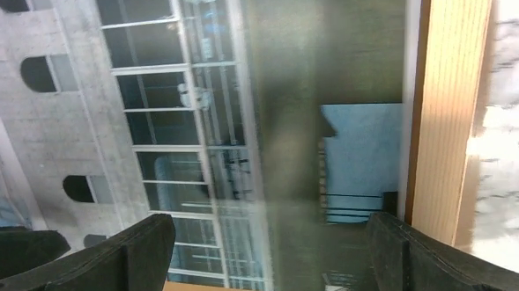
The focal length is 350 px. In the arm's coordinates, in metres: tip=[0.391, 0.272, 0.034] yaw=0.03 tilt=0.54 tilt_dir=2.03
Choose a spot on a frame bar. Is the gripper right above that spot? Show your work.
Frame bar: at (445, 96)
Going straight down, the gripper lands at: (279, 206)
Offset right in the picture ≈ 0.064 m
Offset up in the picture ≈ 0.054 m
Picture right, in the arm's axes = (cos(yaw), sin(yaw)) = (cos(0.03), sin(0.03)) = (1.000, 0.030)
Picture up, in the arm's axes = (-sin(yaw), cos(yaw)) = (-0.030, 1.000)
Move = offset right * picture right + offset up * picture up = 0.064 * (1.000, 0.030) + 0.054 * (-0.030, 1.000) = (0.062, 0.056) m
New position = tip + move = (0.391, 0.272) + (0.062, 0.056) = (0.453, 0.328) m
Length of the move = sqrt(0.062^2 + 0.056^2) = 0.084 m
Lined up (within 0.02 m)? 0.084 >= 0.02, so no
